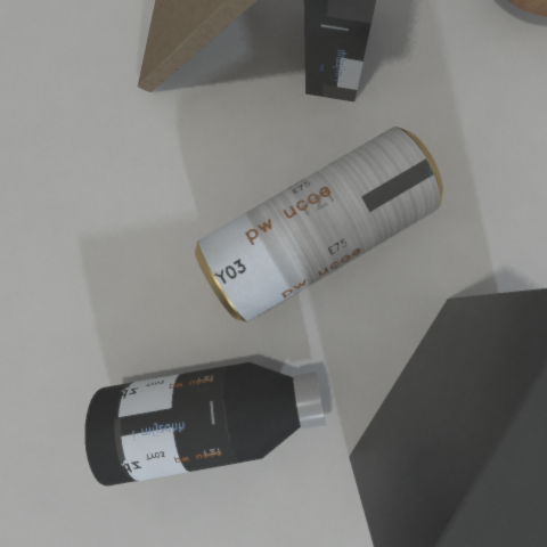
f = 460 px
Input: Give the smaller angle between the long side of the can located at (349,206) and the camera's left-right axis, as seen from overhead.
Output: ~30 degrees
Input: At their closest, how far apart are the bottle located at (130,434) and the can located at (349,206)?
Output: ~2 cm
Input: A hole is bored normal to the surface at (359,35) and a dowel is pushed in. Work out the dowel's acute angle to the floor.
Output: ~0 degrees
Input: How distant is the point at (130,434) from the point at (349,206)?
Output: ~16 cm
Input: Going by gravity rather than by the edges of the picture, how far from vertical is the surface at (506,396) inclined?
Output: ~0 degrees
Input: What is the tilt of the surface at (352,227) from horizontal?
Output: ~31 degrees
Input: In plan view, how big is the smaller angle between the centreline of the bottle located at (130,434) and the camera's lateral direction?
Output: ~9 degrees
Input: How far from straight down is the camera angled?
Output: ~7 degrees
